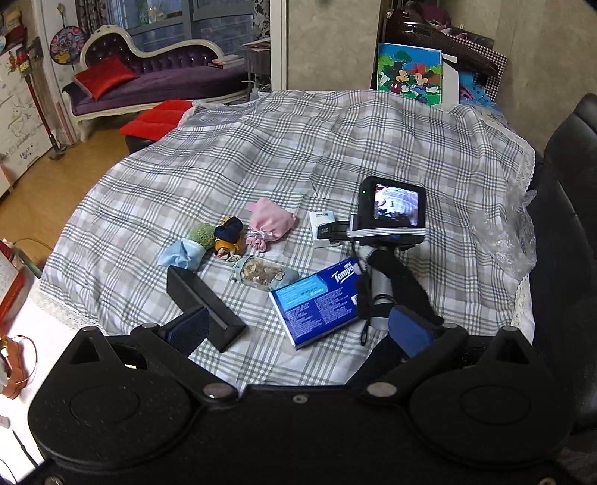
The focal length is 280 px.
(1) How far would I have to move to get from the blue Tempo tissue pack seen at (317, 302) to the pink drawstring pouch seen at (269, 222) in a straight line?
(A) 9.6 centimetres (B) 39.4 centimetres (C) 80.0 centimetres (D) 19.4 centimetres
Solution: D
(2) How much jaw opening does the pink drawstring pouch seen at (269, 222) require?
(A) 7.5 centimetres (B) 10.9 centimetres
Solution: A
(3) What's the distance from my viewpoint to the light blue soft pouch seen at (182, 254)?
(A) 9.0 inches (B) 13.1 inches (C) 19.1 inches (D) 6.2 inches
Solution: C
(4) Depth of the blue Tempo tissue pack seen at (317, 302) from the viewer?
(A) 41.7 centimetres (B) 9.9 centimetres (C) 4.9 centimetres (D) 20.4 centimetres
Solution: A
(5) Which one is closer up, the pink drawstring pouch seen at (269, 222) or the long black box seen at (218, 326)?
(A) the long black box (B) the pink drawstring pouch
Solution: A
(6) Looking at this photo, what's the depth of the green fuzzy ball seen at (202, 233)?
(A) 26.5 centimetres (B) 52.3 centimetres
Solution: B
